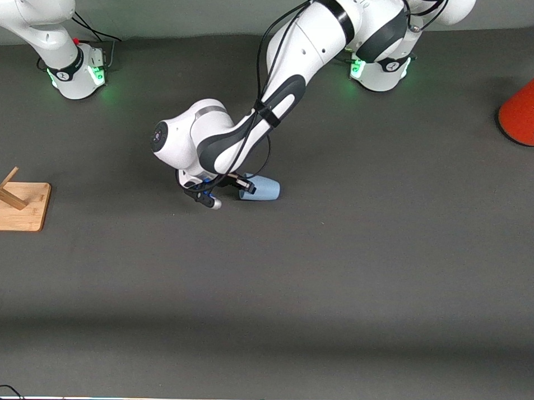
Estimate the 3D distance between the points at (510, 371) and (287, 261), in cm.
60.6
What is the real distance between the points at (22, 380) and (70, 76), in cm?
89.7
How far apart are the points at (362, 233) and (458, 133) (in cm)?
47.1
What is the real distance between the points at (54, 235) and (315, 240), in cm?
77.4
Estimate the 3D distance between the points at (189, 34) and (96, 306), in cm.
99.2
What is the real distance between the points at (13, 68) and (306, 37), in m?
1.139
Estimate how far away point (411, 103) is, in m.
1.202
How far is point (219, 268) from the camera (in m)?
1.044
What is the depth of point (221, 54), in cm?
129.7
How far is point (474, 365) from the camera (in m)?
0.926
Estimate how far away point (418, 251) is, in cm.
103.2
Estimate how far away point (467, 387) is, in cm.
90.9
